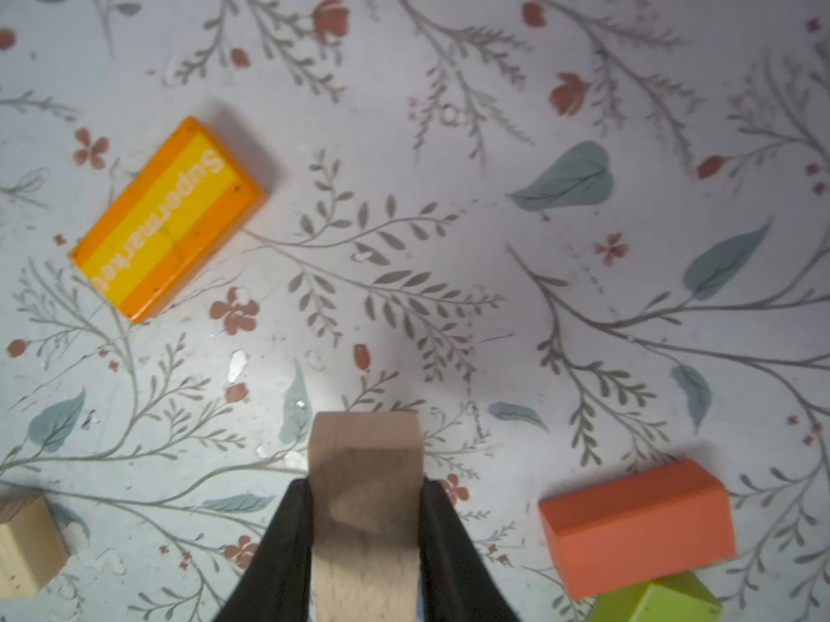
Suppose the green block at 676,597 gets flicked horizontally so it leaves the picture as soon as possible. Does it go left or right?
Right.
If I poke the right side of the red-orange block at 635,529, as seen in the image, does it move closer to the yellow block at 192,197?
Yes.
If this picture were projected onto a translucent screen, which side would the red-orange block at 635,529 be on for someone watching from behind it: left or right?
Left.
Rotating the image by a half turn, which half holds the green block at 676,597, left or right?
Left.
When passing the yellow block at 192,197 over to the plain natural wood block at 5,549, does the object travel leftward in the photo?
Yes.
